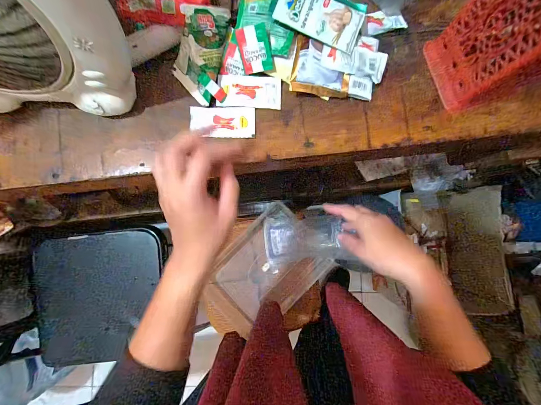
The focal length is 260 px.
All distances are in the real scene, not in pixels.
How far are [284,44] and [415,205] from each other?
3.694ft

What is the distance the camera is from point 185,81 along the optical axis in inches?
12.38

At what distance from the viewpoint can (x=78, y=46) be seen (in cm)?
21.4

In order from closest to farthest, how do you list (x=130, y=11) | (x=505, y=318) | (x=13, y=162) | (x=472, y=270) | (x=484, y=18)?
(x=484, y=18) < (x=130, y=11) < (x=13, y=162) < (x=505, y=318) < (x=472, y=270)

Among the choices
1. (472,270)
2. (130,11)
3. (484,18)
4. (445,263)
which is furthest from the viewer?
(445,263)

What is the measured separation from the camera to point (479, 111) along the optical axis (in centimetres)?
30.9

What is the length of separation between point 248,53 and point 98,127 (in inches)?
7.99

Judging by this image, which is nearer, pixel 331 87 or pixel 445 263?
pixel 331 87

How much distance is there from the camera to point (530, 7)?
21.0cm

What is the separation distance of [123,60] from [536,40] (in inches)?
14.48

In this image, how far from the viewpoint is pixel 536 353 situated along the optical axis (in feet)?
2.760

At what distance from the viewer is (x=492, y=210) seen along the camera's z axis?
0.905 metres

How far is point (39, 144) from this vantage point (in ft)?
1.029

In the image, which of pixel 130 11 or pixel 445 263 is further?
pixel 445 263

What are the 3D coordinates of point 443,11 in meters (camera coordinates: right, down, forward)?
(0.222, -0.246, 0.330)

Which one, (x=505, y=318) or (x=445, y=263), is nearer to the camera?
(x=505, y=318)

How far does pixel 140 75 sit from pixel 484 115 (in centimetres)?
41.8

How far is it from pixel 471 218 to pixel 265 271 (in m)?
0.863

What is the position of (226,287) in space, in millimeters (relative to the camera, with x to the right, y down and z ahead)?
(-110, 214, 641)

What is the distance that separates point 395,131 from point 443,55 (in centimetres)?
10.1

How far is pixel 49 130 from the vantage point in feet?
1.032

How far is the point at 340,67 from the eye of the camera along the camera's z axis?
29.8cm

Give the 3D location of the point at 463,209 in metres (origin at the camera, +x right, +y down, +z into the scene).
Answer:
(0.763, 0.029, 1.011)
